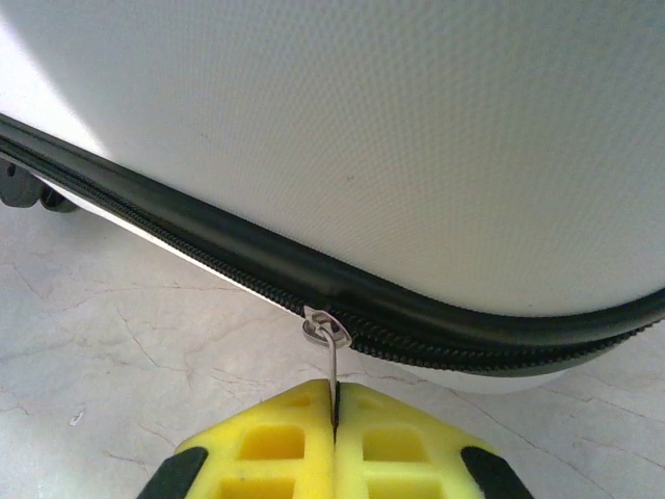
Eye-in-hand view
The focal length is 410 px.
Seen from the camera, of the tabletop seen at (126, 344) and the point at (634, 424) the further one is the tabletop seen at (126, 344).
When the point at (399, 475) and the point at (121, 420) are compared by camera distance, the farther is the point at (121, 420).
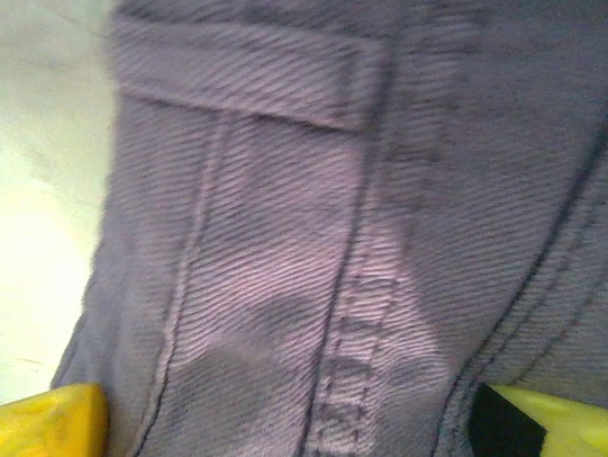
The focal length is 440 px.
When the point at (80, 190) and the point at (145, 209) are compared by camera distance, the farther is the point at (80, 190).
